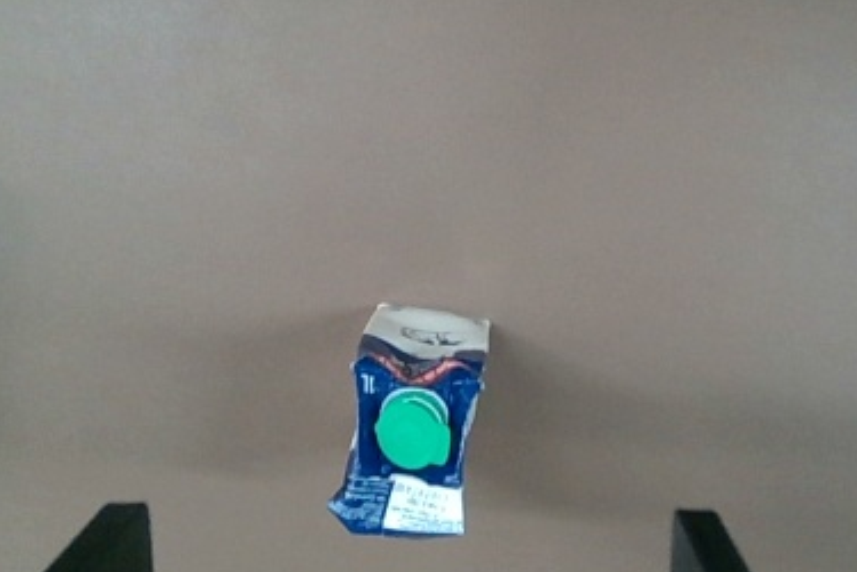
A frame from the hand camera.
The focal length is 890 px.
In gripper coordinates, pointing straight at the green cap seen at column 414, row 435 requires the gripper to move down.
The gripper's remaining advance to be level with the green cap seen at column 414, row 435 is 231 mm.
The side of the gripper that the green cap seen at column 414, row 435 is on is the left.
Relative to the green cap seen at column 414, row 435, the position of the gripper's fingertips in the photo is lower.
